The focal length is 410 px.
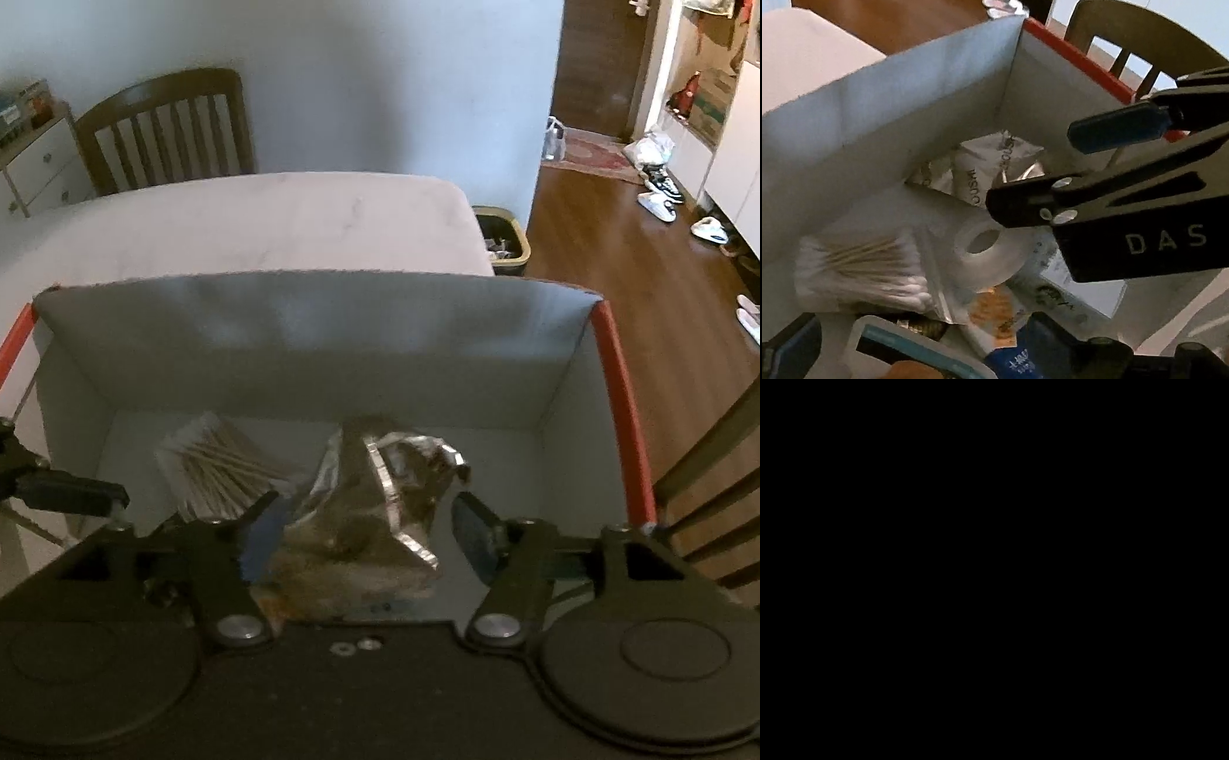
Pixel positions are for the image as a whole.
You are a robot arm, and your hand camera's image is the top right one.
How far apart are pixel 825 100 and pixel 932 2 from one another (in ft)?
6.224

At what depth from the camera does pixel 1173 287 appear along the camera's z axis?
285mm

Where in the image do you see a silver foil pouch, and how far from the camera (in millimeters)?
(984, 170), 274 millimeters

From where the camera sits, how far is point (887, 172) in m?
0.269

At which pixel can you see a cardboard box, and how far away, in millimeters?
[818, 162], 214 millimeters

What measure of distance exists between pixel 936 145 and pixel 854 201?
7.1cm

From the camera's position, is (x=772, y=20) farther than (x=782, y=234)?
Yes

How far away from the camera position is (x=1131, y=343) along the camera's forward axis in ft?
0.831

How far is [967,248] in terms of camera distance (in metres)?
0.250

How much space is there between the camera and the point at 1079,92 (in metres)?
0.274

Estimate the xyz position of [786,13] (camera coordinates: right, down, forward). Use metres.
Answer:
(-0.226, -0.205, 0.394)

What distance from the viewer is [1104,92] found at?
0.864 feet

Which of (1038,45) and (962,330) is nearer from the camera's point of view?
(962,330)

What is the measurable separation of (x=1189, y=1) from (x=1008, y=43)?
62.31 inches

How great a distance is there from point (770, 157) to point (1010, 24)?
0.175 metres

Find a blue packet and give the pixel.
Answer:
[1031,369]

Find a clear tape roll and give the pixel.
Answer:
(987, 251)

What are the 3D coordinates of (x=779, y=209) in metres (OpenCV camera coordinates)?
(-0.119, 0.010, 0.207)

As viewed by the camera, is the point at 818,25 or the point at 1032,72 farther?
the point at 818,25

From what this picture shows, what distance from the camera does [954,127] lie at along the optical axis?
0.974ft

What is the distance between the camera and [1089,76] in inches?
10.32
